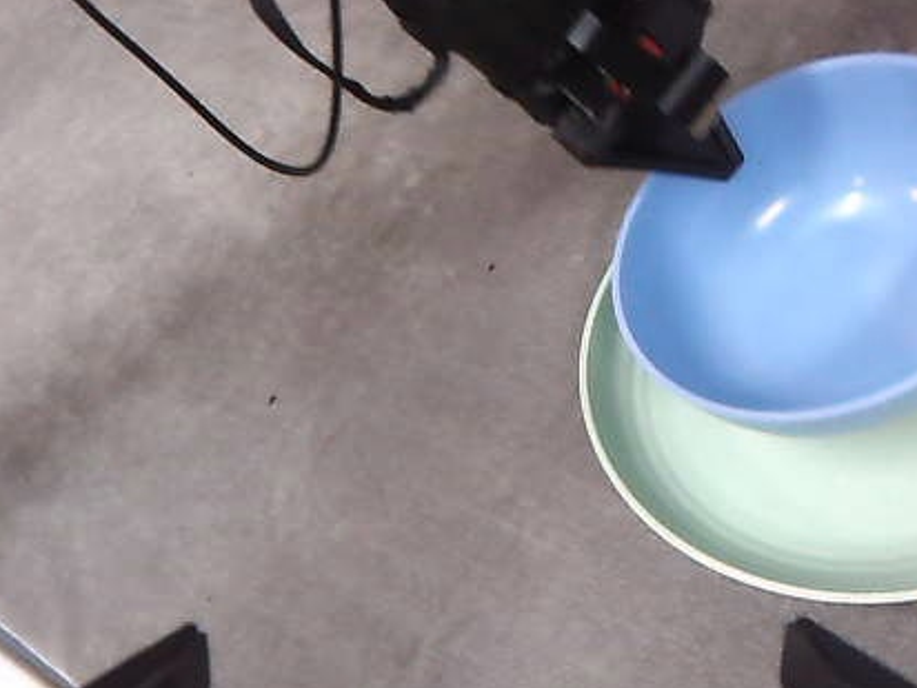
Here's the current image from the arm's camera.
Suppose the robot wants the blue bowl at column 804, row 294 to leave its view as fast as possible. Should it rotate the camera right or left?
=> left
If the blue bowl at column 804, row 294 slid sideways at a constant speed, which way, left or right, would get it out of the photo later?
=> left
